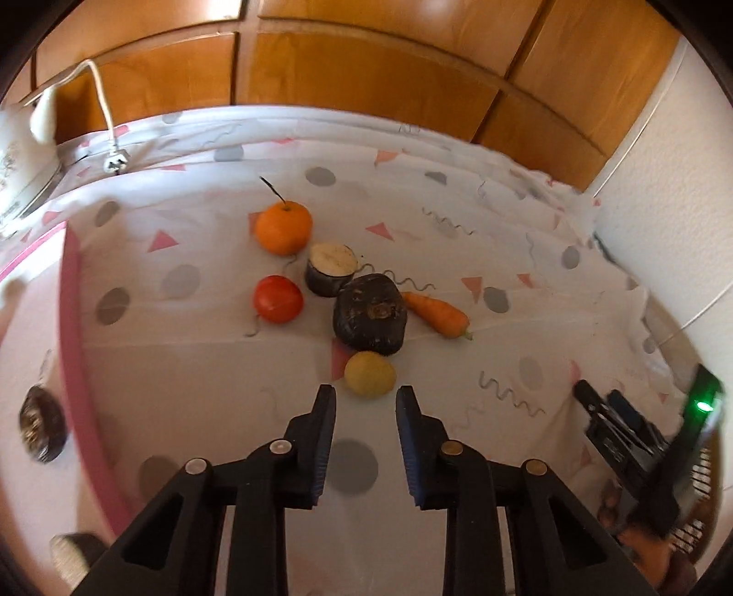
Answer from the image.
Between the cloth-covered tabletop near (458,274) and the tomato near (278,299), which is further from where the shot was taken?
cloth-covered tabletop

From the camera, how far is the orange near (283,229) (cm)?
17.5

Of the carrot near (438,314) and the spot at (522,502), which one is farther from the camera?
carrot near (438,314)

